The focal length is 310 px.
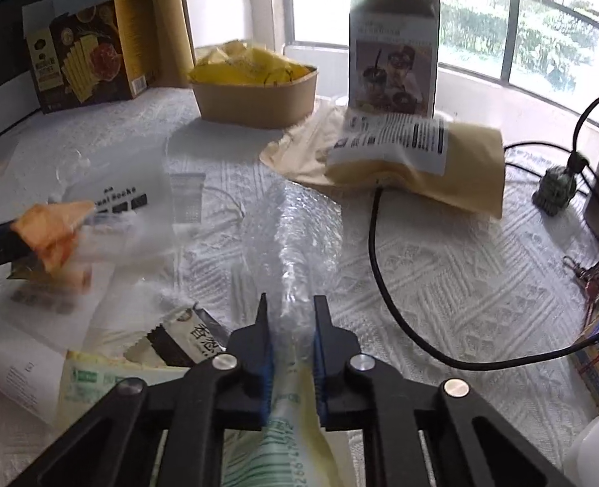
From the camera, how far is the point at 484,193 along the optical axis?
0.200m

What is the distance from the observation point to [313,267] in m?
0.127

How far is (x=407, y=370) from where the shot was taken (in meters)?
0.142

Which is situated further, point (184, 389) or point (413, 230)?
point (413, 230)

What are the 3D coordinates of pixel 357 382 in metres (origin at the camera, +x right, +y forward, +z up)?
(0.015, 0.076, -0.038)

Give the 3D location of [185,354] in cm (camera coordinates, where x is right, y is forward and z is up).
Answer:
(-5.4, 13.4, -5.4)

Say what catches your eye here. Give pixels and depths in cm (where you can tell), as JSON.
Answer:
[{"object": "black cable", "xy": [386, 294]}, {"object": "yellow-green wrapper", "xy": [287, 448]}, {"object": "kraft pouch", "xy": [418, 167], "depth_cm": 21.5}, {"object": "bubble wrap sheet", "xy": [287, 237], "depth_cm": 13.0}]

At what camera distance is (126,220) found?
0.656ft

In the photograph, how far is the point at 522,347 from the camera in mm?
139

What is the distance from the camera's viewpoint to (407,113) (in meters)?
0.283

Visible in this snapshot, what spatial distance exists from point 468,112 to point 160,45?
5.121 feet

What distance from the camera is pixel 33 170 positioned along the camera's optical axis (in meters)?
0.324

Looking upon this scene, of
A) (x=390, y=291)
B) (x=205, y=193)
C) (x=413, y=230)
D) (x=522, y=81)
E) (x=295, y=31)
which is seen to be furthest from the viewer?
(x=295, y=31)

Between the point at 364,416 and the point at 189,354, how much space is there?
0.096 meters

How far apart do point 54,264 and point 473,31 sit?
83.75 inches

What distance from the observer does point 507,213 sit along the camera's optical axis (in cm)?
22.0

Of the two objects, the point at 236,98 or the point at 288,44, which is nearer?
the point at 236,98
